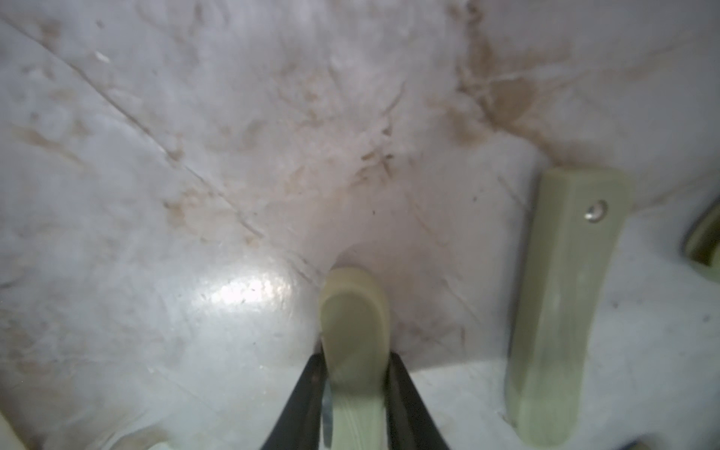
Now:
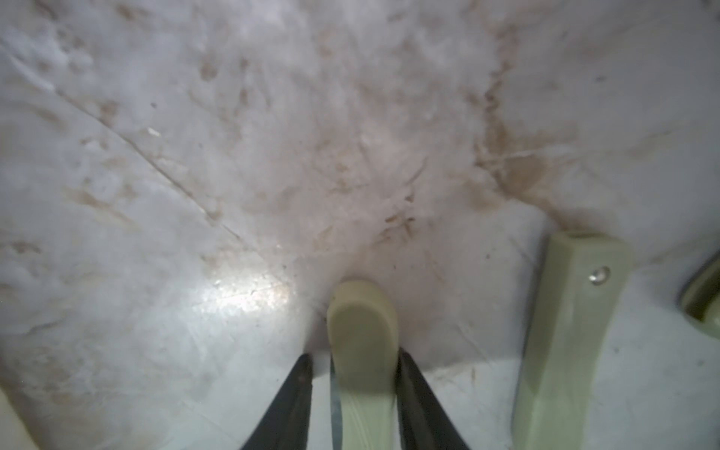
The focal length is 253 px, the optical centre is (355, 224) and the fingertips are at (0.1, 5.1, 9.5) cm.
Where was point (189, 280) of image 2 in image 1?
[153, 231]
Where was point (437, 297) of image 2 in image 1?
[421, 247]
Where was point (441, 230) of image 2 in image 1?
[423, 168]
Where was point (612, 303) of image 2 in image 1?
[610, 245]
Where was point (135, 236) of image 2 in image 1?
[91, 181]
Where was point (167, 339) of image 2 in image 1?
[134, 299]
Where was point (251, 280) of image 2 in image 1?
[220, 230]
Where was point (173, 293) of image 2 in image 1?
[136, 246]
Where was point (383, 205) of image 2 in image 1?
[359, 140]
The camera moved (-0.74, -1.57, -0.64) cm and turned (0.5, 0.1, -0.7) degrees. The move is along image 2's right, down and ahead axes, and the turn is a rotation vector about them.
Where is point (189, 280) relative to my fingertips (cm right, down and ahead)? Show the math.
Same point in image 1: (153, 231)
Lens distortion: small
Corrected for the turn = (153, 231) rotated by (-0.5, -0.1, 0.7) degrees = (152, 231)
Shift in y = 231 - 280 = -49 px
Pixels from centre = 231 - 224 = 7 px
Depth = (focal length * move down - pixels from centre * move ahead) / shift = (253 * (-1.57) - 7 * (-0.64)) / (-49) = (-397.21 - (-4.48)) / (-49) = -392.73 / (-49) = 8.0 cm
Right of the camera = (x - centre x) * depth / focal length = (189 - 355) * 8.0 / 253 = -5.2 cm
Down from the camera = (y - centre y) * depth / focal length = (280 - 224) * 8.0 / 253 = 1.8 cm
From the fingertips = (right, down, depth) - fingertips = (-5.2, 1.8, 8.0) - (0.1, 5.1, 9.5) = (-5.3, -3.3, -1.5) cm
Would the fingertips close on that exact spot? no
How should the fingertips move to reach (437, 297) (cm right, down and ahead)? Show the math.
Same point in image 1: (421, 247)
Lens distortion: small
Corrected for the turn = (421, 247) rotated by (-0.5, -0.1, 0.7) degrees = (420, 250)
Shift in y = 250 - 297 = -47 px
Pixels from centre = 250 - 224 = 26 px
Depth = (focal length * move down - pixels from centre * move ahead) / shift = (253 * (-1.57) - 26 * (-0.64)) / (-47) = (-397.21 - (-16.64)) / (-47) = -380.57 / (-47) = 8.1 cm
Right of the camera = (x - centre x) * depth / focal length = (437 - 355) * 8.1 / 253 = 2.6 cm
Down from the camera = (y - centre y) * depth / focal length = (297 - 224) * 8.1 / 253 = 2.3 cm
From the fingertips = (right, down, depth) - fingertips = (2.6, 2.3, 8.1) - (0.1, 5.1, 9.5) = (2.5, -2.8, -1.4) cm
Would the fingertips close on that exact spot? no
